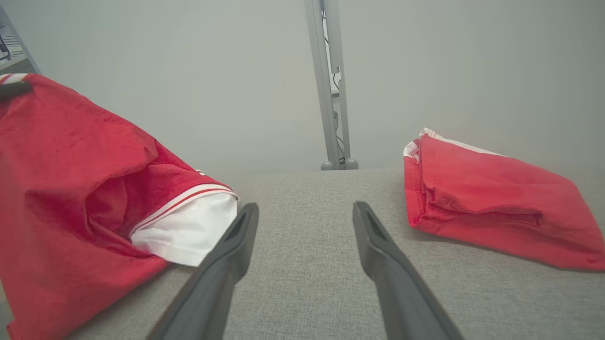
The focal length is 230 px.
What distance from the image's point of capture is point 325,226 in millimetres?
274

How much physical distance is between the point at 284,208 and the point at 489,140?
0.62 meters

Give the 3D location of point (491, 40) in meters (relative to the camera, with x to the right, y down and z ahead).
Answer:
(0.427, -0.294, 0.510)

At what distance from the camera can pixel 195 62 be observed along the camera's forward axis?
26.47 inches

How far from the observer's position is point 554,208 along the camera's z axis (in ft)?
0.59

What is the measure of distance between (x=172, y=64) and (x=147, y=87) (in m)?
0.13

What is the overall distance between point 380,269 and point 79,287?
0.789 feet

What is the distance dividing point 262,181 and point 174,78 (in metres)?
0.52

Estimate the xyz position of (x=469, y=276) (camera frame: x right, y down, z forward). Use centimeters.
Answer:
(13.8, 8.8, 18.9)

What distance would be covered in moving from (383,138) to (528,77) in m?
0.36

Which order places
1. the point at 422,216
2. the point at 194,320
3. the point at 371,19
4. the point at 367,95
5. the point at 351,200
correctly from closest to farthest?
the point at 194,320
the point at 422,216
the point at 351,200
the point at 371,19
the point at 367,95

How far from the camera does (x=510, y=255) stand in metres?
0.20

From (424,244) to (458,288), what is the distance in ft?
0.16

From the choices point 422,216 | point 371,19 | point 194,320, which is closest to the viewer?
point 194,320

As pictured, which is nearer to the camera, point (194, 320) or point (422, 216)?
point (194, 320)

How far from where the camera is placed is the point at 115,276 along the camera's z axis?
20.6 cm

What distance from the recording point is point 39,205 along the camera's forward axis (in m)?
0.18

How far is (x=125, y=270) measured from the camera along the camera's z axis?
0.709 ft

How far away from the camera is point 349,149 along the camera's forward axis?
0.72 m

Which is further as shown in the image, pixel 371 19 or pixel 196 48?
pixel 196 48

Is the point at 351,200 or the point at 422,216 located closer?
the point at 422,216

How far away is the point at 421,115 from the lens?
62.7cm

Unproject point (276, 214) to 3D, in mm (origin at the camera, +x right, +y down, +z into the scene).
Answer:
(-34, 59, 314)
